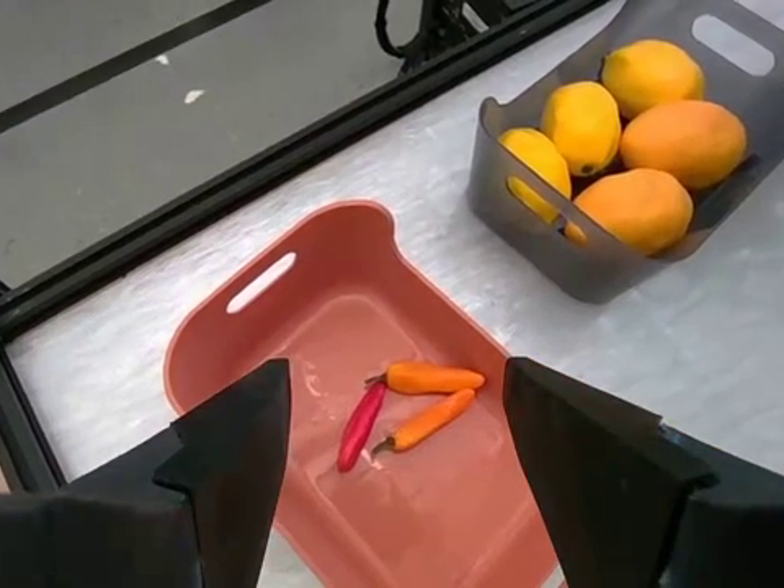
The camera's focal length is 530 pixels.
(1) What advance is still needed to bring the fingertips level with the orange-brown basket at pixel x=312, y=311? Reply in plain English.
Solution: In the gripper's forward direction, the gap from the tips to the orange-brown basket at pixel x=312, y=311 measures 21.3 cm.
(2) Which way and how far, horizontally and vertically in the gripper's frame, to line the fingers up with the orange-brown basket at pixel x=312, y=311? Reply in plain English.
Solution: In the gripper's frame, pointing the fingers straight at the orange-brown basket at pixel x=312, y=311 calls for a shift of 3.4 cm to the left and 6.5 cm down.
